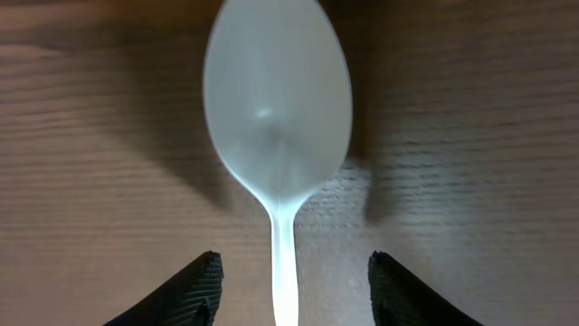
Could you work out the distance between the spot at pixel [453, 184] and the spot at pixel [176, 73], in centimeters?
9.2

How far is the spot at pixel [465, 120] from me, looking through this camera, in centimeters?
8.3

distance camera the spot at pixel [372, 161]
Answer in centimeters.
9.3

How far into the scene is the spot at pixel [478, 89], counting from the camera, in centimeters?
7.8

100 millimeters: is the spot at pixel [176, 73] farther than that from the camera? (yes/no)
No

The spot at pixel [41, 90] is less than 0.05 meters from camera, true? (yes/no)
No

